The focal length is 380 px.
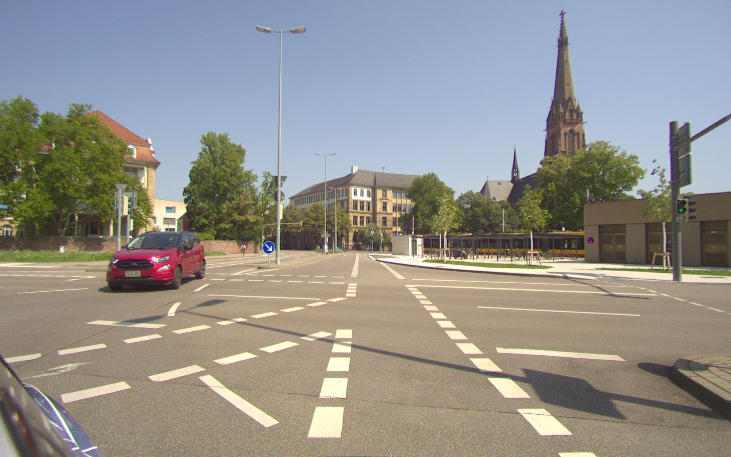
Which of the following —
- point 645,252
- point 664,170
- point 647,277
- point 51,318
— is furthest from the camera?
point 645,252

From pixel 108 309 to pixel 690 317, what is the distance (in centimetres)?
1181

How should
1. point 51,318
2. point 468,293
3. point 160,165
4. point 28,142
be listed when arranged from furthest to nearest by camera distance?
1. point 160,165
2. point 28,142
3. point 468,293
4. point 51,318

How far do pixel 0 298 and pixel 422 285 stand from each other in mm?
11490

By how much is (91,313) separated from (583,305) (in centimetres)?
1059

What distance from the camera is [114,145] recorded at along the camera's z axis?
5176 cm

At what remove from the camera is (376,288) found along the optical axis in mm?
11352

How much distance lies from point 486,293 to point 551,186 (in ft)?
248

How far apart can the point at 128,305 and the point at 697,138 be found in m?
18.8

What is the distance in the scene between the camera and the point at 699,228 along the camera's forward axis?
24.2 m

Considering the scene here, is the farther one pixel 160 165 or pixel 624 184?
pixel 624 184

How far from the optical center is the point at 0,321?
273 inches

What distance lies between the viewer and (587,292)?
35.0 feet

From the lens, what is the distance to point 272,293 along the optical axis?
10600mm

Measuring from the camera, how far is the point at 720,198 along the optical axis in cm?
2350

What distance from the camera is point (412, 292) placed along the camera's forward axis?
35.1ft

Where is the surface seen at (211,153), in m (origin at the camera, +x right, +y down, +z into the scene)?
(-28.52, -13.80, 73.07)

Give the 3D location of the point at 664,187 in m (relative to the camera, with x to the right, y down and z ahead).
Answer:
(16.18, -2.05, 20.17)

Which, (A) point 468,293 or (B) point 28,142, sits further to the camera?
(B) point 28,142

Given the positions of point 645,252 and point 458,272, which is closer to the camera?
point 458,272

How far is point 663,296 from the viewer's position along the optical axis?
9.99m

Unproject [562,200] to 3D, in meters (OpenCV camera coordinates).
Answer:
(40.27, -5.07, 75.32)

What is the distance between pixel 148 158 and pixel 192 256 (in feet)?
208
